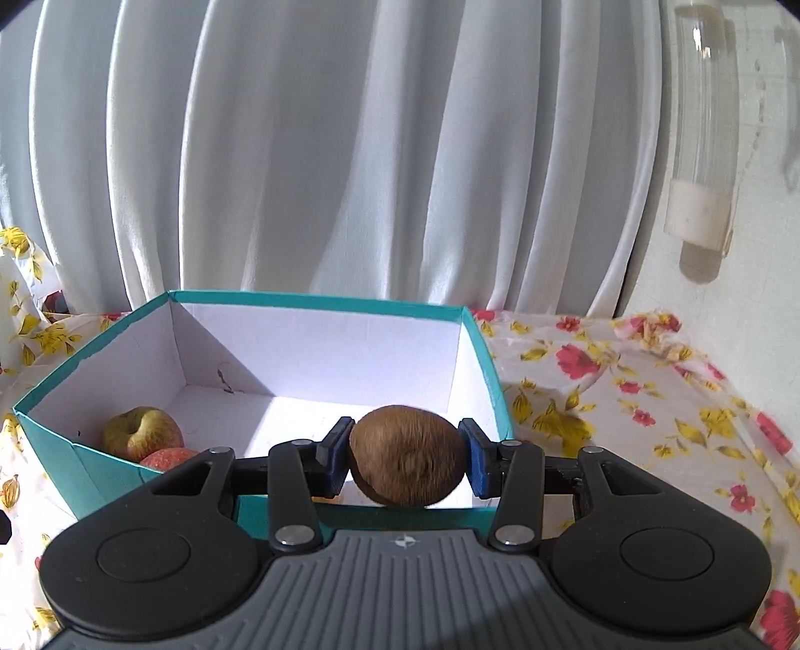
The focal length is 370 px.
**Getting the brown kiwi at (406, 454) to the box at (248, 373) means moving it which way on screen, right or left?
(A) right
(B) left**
B

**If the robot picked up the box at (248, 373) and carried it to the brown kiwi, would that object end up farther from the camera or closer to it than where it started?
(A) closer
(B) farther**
A

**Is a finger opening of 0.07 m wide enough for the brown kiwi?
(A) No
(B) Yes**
B

